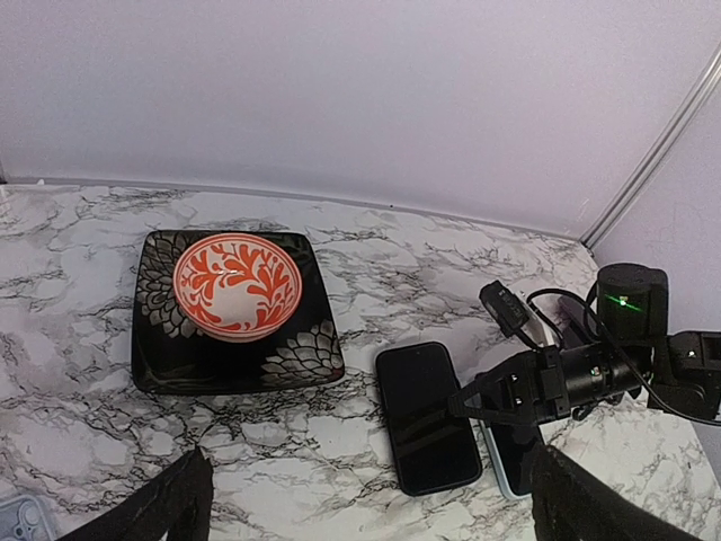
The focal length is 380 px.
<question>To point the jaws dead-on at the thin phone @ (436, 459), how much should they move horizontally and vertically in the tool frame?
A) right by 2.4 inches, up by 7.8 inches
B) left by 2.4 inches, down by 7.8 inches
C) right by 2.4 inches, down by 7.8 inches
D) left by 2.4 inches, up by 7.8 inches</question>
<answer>C) right by 2.4 inches, down by 7.8 inches</answer>
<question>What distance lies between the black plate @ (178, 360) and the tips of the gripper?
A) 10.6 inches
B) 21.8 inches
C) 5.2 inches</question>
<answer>A) 10.6 inches</answer>
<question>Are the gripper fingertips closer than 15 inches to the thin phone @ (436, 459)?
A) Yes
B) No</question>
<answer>A) Yes</answer>
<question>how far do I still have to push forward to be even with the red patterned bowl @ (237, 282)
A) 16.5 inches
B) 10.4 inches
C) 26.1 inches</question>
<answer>B) 10.4 inches</answer>
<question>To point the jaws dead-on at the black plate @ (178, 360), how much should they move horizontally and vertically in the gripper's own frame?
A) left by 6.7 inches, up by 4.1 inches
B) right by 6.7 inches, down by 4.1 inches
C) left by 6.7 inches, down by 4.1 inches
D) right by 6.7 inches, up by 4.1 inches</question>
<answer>C) left by 6.7 inches, down by 4.1 inches</answer>
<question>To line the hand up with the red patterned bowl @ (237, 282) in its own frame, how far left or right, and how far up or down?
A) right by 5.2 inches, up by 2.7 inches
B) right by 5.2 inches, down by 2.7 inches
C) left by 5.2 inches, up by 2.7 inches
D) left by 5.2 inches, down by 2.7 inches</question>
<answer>D) left by 5.2 inches, down by 2.7 inches</answer>
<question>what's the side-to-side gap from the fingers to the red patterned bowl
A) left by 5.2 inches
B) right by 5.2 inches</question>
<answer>A) left by 5.2 inches</answer>
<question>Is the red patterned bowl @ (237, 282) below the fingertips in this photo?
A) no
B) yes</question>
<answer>A) no</answer>
